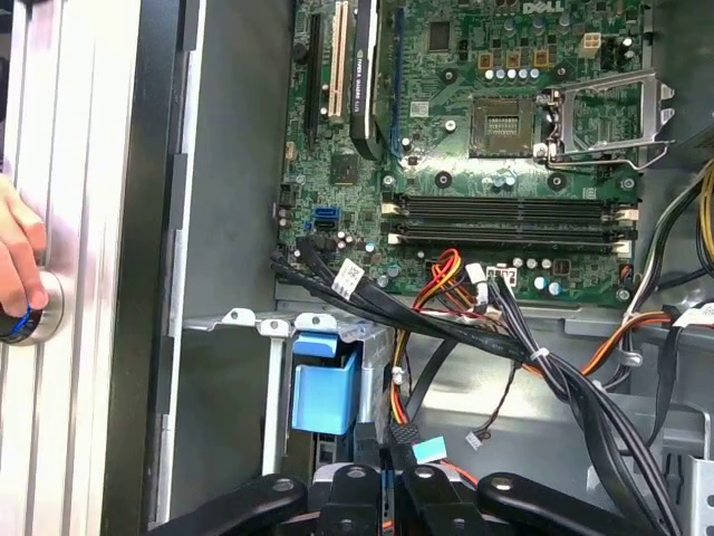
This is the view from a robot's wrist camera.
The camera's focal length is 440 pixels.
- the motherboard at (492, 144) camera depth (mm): 302
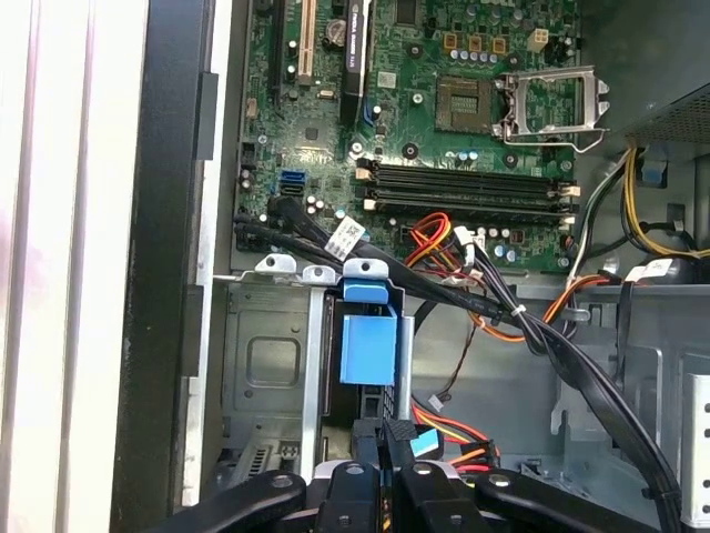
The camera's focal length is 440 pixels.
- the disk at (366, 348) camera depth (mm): 169
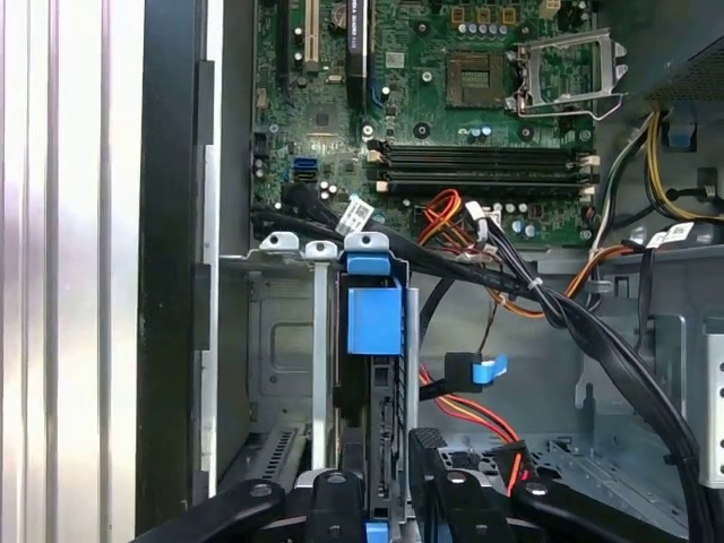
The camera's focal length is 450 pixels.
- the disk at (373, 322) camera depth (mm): 177
